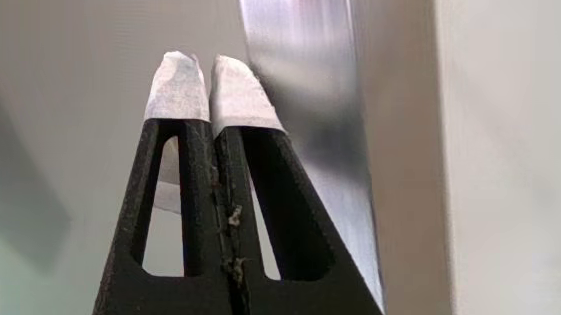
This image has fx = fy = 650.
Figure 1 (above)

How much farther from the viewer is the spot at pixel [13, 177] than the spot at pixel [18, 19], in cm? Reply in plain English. 9.0 cm farther.
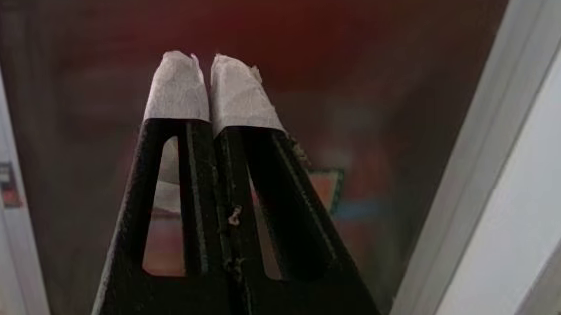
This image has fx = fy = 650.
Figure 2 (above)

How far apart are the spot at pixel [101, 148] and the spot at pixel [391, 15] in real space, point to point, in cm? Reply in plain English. It's about 37.8 cm.
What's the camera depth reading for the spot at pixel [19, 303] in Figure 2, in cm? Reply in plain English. Depth: 98.9 cm.
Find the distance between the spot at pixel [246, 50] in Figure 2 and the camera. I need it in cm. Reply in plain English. Approximately 72.9 cm.
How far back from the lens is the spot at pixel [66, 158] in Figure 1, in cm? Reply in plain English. 38.1 cm, roughly.
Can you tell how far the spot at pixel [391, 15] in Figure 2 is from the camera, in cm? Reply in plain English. Depth: 72.2 cm.
